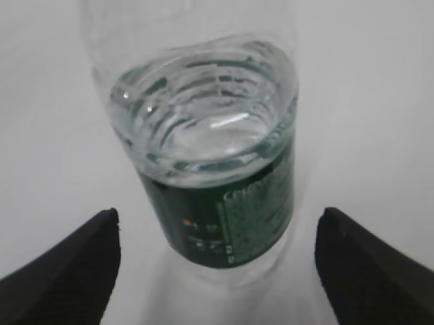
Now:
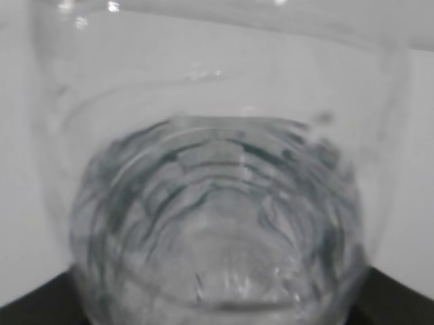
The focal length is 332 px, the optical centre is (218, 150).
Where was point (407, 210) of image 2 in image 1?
out of view
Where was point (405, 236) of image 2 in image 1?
out of view
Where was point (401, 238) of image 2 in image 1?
out of view
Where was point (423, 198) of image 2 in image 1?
out of view
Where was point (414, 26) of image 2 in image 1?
out of view
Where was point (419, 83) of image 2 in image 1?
out of view
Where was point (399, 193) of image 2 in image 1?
out of view
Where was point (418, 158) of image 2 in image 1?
out of view
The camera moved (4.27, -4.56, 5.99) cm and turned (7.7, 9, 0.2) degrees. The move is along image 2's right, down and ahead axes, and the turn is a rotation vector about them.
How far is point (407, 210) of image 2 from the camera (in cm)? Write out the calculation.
Same point in image 1: out of view, so can't triangulate
Depth by eye ≈ 19.1 cm
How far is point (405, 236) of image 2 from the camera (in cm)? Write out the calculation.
Same point in image 1: out of view, so can't triangulate
Depth by eye ≈ 17.7 cm
